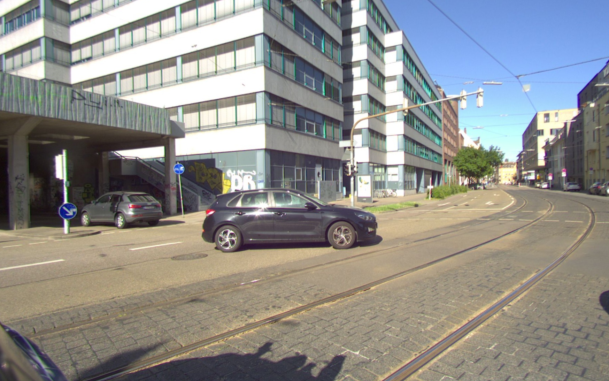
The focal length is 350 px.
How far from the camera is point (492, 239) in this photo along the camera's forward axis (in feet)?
29.5

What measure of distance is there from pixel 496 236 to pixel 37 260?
38.3ft

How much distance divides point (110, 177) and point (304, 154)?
1476 centimetres

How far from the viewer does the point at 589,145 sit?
50653mm

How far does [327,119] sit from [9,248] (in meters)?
25.3

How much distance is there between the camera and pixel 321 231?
781cm

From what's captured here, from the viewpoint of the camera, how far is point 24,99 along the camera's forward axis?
1394 centimetres

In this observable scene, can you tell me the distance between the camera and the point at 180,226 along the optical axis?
17.4 metres

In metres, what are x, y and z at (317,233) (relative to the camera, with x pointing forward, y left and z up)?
(8.20, -0.30, -0.98)

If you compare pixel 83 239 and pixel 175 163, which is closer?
pixel 83 239

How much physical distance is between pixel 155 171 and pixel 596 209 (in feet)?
96.4

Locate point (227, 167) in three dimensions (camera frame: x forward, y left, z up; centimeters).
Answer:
(2470, 545, 160)

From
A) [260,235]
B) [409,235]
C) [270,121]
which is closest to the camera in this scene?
[260,235]

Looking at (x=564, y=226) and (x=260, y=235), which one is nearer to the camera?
(x=260, y=235)

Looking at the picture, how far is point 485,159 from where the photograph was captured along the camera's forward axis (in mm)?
78456

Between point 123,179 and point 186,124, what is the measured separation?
6.50 m

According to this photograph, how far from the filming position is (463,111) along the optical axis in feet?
55.5

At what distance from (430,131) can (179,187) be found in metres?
51.2

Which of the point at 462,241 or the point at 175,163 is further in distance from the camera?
the point at 175,163

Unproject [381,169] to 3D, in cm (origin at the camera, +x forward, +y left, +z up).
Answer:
(4402, -981, 255)

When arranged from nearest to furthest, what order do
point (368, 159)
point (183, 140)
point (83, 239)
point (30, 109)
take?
point (83, 239) → point (30, 109) → point (183, 140) → point (368, 159)

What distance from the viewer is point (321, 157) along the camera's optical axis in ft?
99.6

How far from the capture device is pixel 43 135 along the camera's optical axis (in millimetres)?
18696
